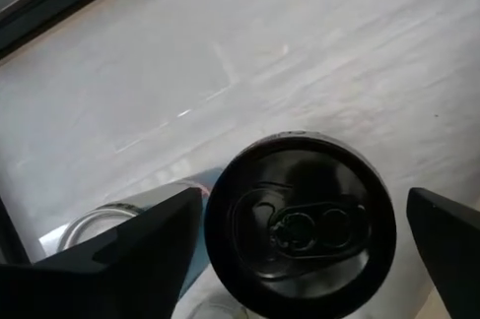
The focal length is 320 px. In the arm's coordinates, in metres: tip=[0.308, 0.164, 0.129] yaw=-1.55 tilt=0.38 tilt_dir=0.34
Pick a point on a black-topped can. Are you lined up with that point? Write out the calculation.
Black-topped can: at (298, 225)
Where the gripper would land: (302, 200)
Gap right in the picture: about -0.001 m
Gap up in the picture: about -0.005 m
Picture right, in the arm's axes = (cos(yaw), sin(yaw)) = (cos(-1.55), sin(-1.55)) = (0.021, -1.000)
Picture up, in the arm's axes = (-sin(yaw), cos(yaw)) = (1.000, 0.021)
Move = gap right * picture right + gap up * picture up = -0.001 * (0.021, -1.000) + (-0.005) * (1.000, 0.021) = (-0.005, 0.001) m
New position = tip + move = (0.308, 0.164) + (-0.005, 0.001) = (0.303, 0.165) m
Length of the move = sqrt((-0.005)^2 + 0.001^2) = 0.005 m
Lined up (within 0.02 m)? 0.005 < 0.02, so yes
